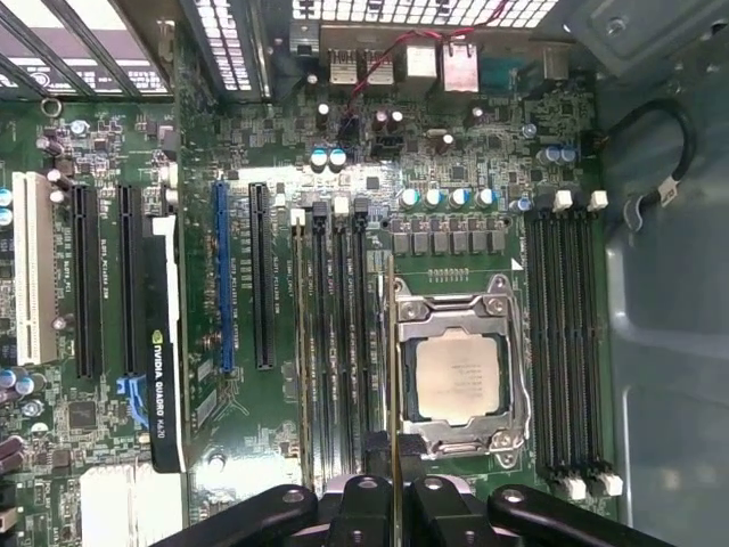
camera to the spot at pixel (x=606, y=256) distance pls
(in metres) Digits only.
0.250

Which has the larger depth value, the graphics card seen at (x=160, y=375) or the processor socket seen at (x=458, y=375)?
processor socket

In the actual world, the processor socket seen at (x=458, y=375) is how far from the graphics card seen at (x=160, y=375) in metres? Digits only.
0.141

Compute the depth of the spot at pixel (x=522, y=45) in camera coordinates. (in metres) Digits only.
0.217

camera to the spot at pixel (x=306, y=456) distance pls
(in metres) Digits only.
0.224

